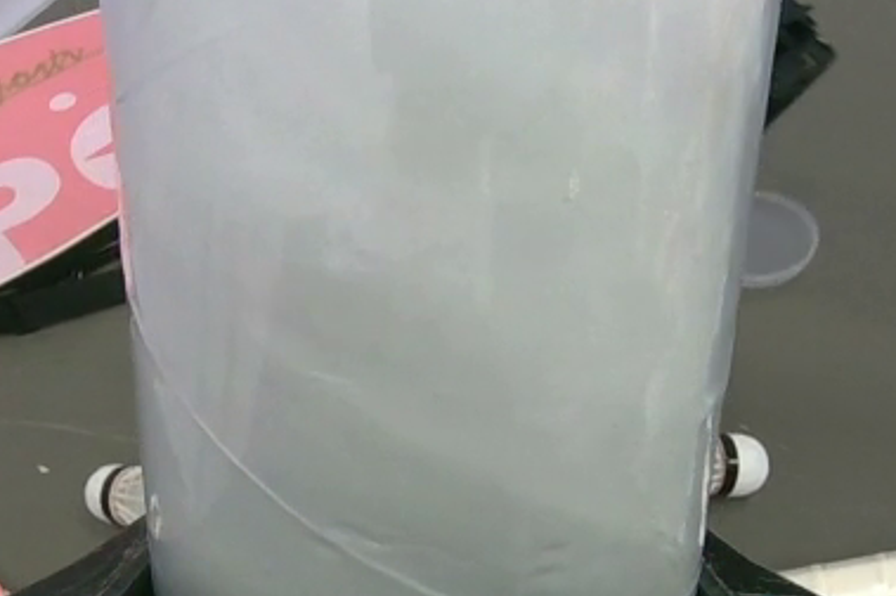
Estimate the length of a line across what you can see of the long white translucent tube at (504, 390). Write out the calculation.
Real size ≈ 5.5 cm
Opposite edges: (140, 390), (722, 390)
Size in pixels = 722 − 140 = 582 px
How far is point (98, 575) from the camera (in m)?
0.105
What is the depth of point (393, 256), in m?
0.071
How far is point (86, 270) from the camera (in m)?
0.519
